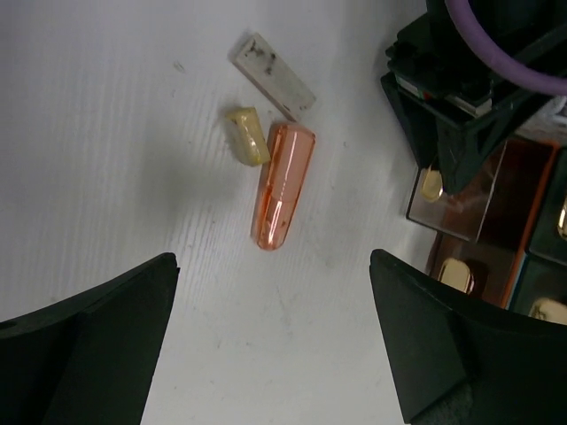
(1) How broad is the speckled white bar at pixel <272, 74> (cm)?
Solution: 2.3
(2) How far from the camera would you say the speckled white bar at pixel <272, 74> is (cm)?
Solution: 20.7
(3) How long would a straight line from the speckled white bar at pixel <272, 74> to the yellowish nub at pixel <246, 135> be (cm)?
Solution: 4.1
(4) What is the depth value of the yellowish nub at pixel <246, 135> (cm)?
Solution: 20.0
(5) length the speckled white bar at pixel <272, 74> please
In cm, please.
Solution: 5.8
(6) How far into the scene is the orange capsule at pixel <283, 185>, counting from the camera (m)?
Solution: 0.228
